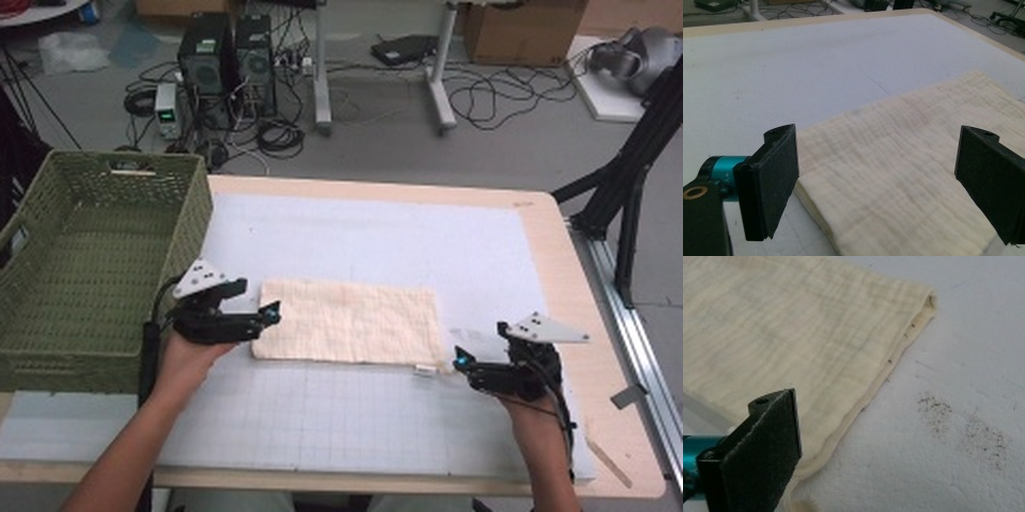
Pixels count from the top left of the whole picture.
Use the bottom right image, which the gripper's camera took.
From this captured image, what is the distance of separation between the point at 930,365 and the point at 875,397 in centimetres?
3.9

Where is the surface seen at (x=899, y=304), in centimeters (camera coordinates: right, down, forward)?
(2.9, -4.9, 19.4)

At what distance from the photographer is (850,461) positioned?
145 millimetres

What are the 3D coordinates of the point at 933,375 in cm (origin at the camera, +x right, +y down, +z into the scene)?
(4.4, -0.5, 17.3)

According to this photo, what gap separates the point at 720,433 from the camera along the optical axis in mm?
163

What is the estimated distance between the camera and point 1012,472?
0.13 m

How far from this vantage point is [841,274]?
0.22 metres

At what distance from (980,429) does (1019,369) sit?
0.05 meters

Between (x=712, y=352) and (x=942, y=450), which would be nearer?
(x=942, y=450)

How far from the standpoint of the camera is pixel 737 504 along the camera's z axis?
0.226 ft

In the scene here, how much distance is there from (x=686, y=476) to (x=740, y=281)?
0.21m

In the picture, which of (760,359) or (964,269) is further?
(964,269)

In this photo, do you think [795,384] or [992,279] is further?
[992,279]

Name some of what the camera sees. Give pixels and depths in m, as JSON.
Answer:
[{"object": "soft rolled hem", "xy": [875, 389], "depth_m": 0.170}]

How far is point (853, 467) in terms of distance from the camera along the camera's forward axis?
143mm

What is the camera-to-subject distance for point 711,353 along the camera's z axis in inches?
7.94

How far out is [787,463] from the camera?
9.6 centimetres
